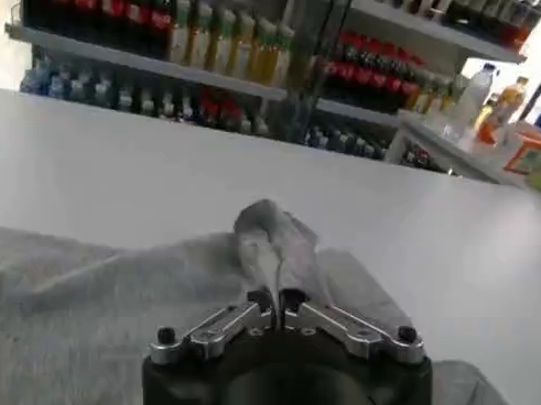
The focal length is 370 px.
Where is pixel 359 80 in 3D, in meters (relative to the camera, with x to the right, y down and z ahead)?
(0.338, -0.464, 1.408)

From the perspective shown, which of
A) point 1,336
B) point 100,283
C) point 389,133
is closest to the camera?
point 1,336

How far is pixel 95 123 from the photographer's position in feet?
1.53

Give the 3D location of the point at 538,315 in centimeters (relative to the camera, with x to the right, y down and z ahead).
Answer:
(27.9, 11.8, 38.8)

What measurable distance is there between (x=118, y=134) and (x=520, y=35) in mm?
1729

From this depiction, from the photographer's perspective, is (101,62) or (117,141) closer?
(117,141)

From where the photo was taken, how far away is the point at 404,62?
1.43 meters

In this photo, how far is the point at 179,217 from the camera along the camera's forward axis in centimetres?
34.4

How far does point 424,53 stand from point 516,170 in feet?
3.30

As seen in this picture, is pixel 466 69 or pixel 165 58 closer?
pixel 165 58

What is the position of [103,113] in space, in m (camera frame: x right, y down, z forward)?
(-0.236, -0.124, 0.500)

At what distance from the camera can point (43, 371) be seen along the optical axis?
18.1cm

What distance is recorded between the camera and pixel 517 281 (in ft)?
1.45

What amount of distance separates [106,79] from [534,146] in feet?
4.39

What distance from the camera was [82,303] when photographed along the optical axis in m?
0.22

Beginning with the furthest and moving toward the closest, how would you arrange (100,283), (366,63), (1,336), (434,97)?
(434,97) > (366,63) > (100,283) > (1,336)

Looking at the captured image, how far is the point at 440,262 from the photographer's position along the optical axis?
1.385 feet

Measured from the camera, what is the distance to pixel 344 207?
469 millimetres

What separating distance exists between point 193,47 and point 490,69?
0.91m

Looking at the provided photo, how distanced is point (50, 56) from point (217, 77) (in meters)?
0.64

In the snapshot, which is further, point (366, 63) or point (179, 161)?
point (366, 63)

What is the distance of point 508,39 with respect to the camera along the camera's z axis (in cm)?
154.8

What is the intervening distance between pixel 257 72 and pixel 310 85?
204mm
